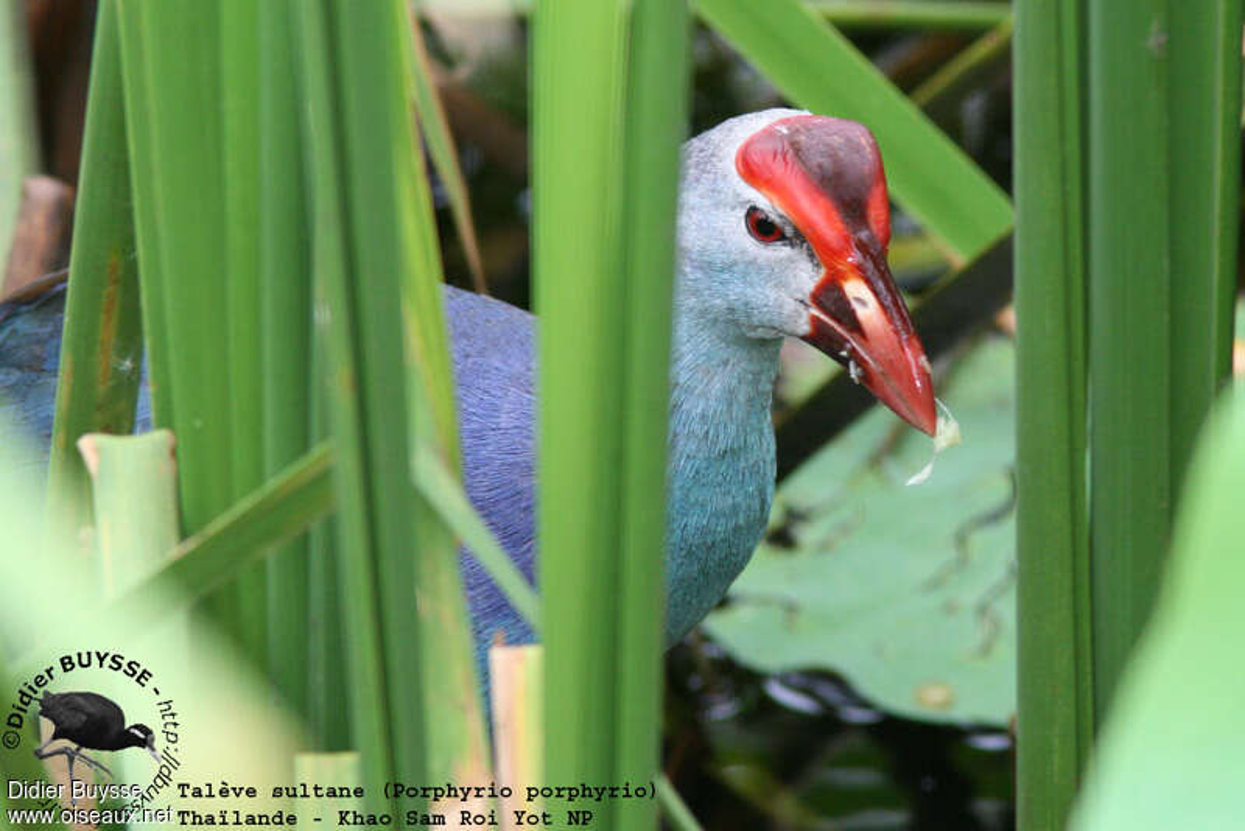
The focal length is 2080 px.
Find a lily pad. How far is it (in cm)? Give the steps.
Pixel: (897, 562)
Edges: (841, 674), (1009, 341)
Span in the image = √((1009 − 841)² + (674 − 341)²) = 373 px
Physical span ≈ 9.5 cm
Distance = focal length × physical span ÷ span in the image = 2080 × 9.5 ÷ 373 = 53.0 cm
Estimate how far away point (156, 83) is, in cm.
26.2
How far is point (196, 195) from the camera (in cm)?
26.6
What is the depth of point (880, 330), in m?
0.343
